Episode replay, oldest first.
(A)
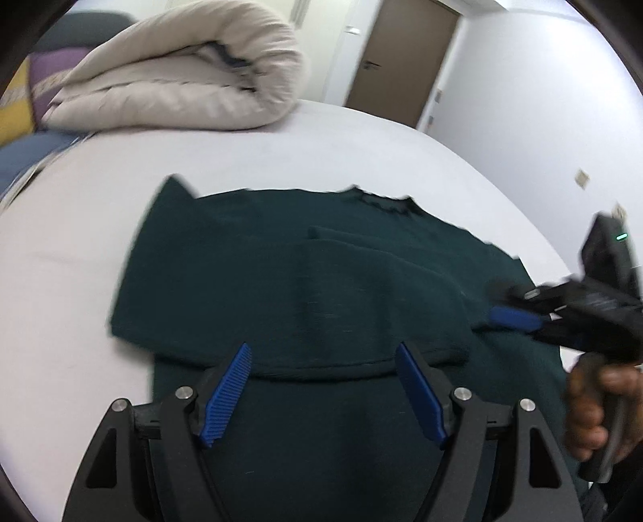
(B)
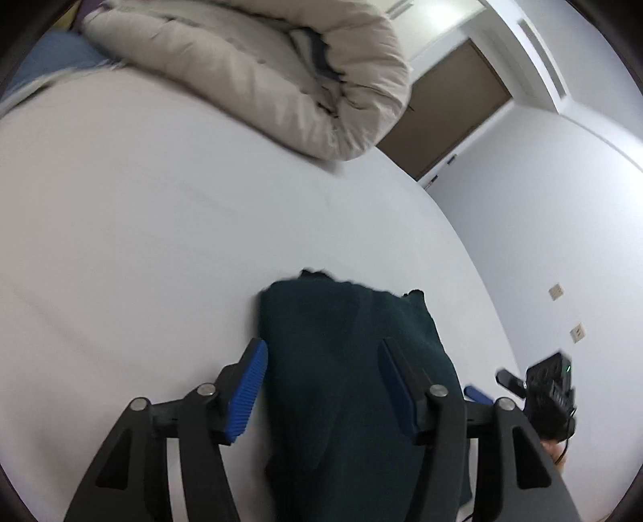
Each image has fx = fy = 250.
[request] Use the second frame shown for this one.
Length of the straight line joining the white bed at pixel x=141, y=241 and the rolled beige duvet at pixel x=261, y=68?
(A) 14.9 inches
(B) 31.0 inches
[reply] (A) 14.9 inches
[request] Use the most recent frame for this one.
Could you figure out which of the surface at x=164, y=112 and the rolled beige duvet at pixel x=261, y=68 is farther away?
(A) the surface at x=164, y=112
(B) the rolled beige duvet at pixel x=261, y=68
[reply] (B) the rolled beige duvet at pixel x=261, y=68
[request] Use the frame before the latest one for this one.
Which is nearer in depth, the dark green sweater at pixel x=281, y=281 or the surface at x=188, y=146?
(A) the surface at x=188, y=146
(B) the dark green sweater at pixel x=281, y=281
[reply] (B) the dark green sweater at pixel x=281, y=281
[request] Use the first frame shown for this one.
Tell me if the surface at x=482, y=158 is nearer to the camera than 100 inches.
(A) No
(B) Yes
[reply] (B) Yes
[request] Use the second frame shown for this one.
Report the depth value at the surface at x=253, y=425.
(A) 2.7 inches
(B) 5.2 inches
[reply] (B) 5.2 inches
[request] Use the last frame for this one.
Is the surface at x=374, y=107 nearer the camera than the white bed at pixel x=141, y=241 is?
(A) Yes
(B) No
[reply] (B) No
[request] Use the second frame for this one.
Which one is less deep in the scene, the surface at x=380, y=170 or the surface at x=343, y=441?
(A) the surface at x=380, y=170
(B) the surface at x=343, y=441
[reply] (B) the surface at x=343, y=441
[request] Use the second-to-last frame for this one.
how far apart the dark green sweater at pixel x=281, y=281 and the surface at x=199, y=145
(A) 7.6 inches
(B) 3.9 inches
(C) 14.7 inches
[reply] (C) 14.7 inches
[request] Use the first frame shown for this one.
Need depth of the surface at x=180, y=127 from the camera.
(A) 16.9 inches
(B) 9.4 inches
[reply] (A) 16.9 inches
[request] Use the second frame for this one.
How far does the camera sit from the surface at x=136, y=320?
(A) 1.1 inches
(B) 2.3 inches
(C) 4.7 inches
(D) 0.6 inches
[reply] (C) 4.7 inches
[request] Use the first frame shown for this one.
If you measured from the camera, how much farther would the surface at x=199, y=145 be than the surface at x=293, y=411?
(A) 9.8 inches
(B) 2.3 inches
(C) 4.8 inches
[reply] (A) 9.8 inches
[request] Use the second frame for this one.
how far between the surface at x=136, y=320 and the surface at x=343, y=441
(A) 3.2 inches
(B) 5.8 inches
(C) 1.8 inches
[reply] (B) 5.8 inches
